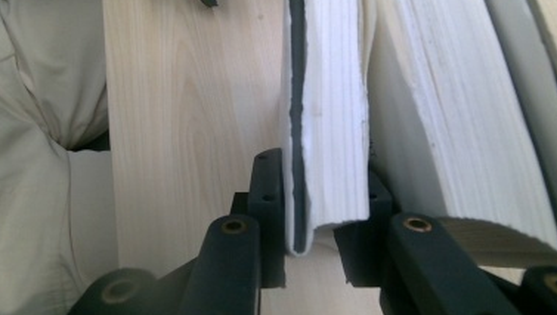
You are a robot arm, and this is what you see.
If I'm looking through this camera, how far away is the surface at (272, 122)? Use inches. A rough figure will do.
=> 11 inches.
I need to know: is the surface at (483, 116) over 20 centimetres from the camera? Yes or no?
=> No
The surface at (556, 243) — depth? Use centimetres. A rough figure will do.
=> Roughly 8 centimetres from the viewpoint.
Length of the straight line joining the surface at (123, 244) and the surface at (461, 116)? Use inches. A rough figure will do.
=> Looks like 10 inches.
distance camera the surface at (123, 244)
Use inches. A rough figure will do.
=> Depth: 10 inches.
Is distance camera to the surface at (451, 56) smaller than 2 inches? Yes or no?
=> No
